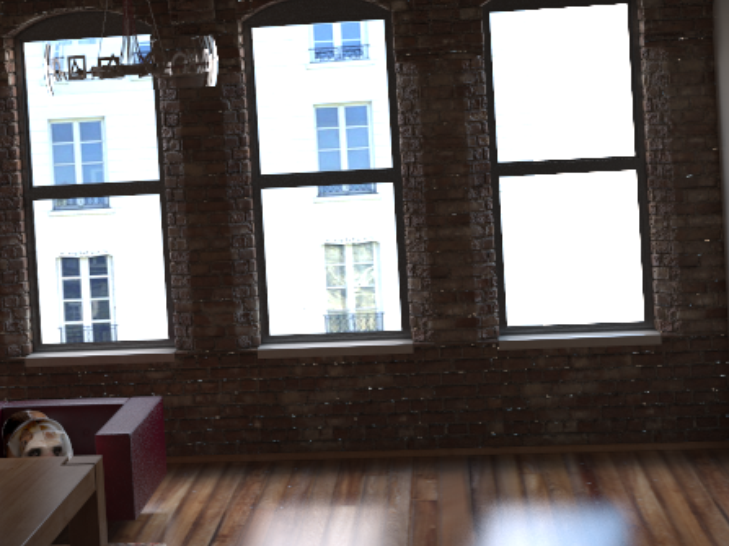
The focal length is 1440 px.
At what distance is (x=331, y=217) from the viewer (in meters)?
8.99

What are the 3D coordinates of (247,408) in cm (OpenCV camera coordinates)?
(-73, 83, 900)

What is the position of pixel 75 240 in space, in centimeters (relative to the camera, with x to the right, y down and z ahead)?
(-183, -20, 910)

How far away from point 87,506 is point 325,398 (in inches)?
90.3

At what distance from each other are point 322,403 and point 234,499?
1.00 meters

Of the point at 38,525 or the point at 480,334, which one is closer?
the point at 38,525

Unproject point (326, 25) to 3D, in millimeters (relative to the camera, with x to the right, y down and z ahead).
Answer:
(-229, -1531, 8850)

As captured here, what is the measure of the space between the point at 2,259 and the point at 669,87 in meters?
4.21

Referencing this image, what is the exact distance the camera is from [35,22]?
883cm

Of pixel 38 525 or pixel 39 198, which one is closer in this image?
pixel 38 525

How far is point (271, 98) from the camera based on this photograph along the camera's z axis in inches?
352

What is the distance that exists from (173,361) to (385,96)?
209cm

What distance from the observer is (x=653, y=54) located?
28.3ft

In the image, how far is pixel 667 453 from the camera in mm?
8794

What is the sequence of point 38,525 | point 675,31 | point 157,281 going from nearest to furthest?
point 38,525, point 675,31, point 157,281

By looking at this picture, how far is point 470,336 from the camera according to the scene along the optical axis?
8868 mm

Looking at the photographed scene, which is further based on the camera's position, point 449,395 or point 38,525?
point 449,395

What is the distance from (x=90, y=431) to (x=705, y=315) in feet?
12.0

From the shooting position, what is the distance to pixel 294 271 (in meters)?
9.04

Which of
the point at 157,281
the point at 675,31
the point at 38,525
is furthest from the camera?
the point at 157,281

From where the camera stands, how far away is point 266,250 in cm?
904

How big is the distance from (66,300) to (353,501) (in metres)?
2.35

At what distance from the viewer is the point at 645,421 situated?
8.88 meters
